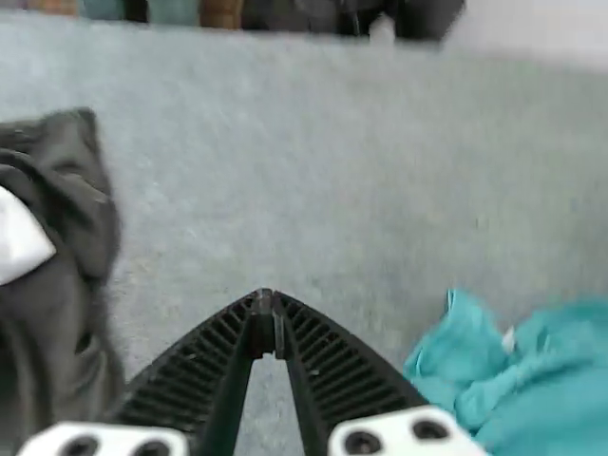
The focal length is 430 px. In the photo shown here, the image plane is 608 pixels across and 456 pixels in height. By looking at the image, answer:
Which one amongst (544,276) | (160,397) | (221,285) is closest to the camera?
(160,397)

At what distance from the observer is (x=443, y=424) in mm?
74

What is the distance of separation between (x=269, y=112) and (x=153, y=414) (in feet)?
1.269

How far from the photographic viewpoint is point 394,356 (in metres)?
0.356

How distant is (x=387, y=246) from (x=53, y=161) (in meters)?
0.295

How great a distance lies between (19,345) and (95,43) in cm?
30.0

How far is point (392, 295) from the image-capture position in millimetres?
379

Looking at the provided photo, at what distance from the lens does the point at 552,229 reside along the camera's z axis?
0.437 m

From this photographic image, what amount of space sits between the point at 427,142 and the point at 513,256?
0.466 feet

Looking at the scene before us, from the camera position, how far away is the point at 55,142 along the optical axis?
1.201ft

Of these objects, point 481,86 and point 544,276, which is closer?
point 544,276

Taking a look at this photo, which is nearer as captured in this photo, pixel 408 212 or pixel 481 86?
pixel 408 212

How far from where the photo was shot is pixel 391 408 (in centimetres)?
8.1

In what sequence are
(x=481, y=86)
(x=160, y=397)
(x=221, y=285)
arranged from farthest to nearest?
(x=481, y=86), (x=221, y=285), (x=160, y=397)

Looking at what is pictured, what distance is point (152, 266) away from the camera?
35.4cm

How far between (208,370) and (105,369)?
0.814 ft

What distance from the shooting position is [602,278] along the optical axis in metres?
0.422

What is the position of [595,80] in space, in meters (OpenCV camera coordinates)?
(0.379, -0.179, 0.543)

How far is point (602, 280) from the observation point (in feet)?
1.384

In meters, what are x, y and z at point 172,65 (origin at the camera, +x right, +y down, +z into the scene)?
(-0.124, -0.161, 0.442)

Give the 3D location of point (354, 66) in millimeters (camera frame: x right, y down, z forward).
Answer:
(68, -175, 483)

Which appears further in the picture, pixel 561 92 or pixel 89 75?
pixel 561 92

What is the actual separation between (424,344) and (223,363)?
302 millimetres
